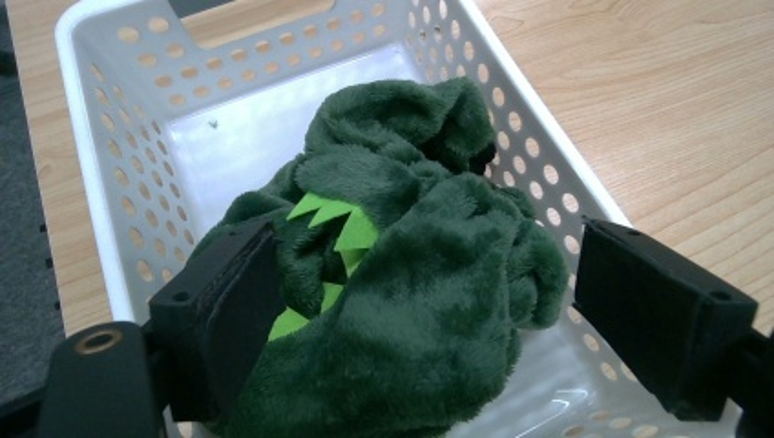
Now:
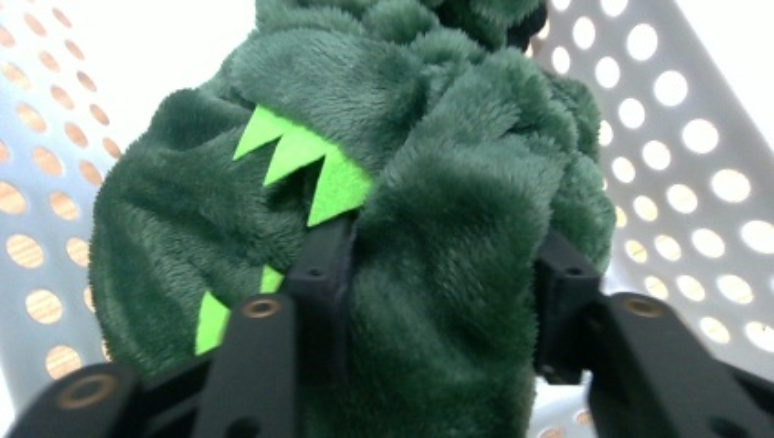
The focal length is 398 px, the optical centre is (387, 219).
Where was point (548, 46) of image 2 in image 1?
[499, 170]
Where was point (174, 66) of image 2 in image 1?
[233, 178]
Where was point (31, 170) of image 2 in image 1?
[153, 253]
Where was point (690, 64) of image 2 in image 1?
[577, 190]
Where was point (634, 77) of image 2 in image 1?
[550, 194]
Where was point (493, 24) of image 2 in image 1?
[460, 155]
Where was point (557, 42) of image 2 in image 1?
[505, 168]
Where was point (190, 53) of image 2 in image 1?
[246, 169]
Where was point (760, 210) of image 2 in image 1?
hidden
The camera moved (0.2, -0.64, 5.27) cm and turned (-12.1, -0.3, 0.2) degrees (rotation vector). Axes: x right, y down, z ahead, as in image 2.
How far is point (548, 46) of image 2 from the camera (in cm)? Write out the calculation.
In image 1: (499, 170)
Lens distortion: small
Corrected for the turn = (499, 170) rotated by (12.1, 0.3, -0.2) degrees = (507, 80)
Disparity in x = 507 - 548 = -41 px
Pixels from centre = 507 - 387 = 120 px
Depth = (focal length * move right - pixels from centre * move ahead) / disparity = (398 * 0.2 - 120 * 5.27) / (-41) = (79.6 - 632.4) / (-41) = -552.8 / (-41) = 13.5 cm
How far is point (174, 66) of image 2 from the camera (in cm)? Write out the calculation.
In image 1: (233, 178)
Lens distortion: small
Corrected for the turn = (233, 178) rotated by (12.1, 0.3, -0.2) degrees = (228, 91)
Disparity in x = 228 - 174 = 54 px
Pixels from centre = 228 - 387 = -159 px
Depth = (focal length * move right - pixels from centre * move ahead) / disparity = (398 * 0.2 - (-159) * 5.27) / 54 = (79.6 - (-837.93)) / 54 = 917.53 / 54 = 17.0 cm
